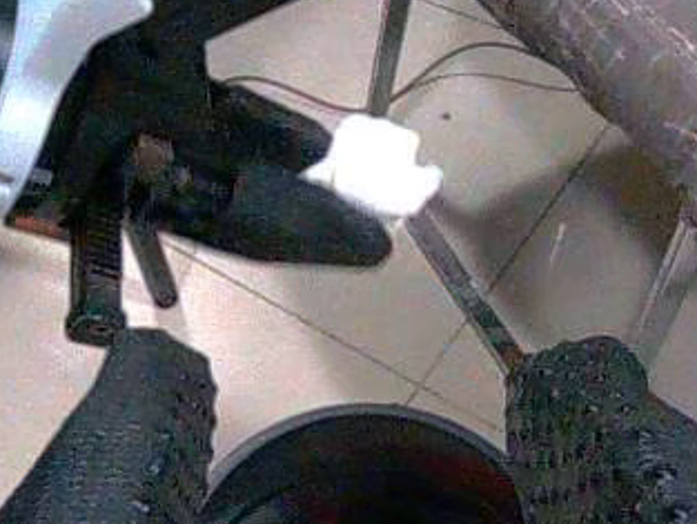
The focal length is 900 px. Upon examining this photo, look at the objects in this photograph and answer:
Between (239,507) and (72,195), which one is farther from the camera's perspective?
(239,507)

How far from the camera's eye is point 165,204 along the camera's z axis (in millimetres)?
210

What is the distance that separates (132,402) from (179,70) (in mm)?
124

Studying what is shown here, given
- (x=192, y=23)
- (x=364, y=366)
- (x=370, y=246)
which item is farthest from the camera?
(x=364, y=366)

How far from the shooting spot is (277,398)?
2.803ft

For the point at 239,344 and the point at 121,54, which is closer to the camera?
the point at 121,54

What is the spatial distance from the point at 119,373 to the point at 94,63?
0.117m

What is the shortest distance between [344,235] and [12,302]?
0.770 metres

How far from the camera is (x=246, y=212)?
214mm

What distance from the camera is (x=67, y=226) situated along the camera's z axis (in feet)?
0.701

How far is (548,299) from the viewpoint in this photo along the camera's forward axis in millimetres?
920

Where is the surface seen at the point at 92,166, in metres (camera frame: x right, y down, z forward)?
(-0.058, -0.022, 0.202)

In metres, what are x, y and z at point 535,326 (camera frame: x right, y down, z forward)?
(0.185, 0.065, 0.903)

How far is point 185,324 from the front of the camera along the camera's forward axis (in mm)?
908

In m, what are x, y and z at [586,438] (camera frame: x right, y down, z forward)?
(0.022, 0.016, 0.083)

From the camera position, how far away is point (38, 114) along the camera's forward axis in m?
0.185

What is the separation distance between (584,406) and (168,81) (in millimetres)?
133

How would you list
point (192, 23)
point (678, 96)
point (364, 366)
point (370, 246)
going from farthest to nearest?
point (364, 366)
point (678, 96)
point (370, 246)
point (192, 23)

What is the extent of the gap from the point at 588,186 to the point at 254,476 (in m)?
0.578

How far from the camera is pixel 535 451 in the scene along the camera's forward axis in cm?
9.6

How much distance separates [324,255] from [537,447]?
0.453 ft

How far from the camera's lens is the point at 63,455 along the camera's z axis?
72 millimetres

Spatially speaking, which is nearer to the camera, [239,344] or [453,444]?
[453,444]
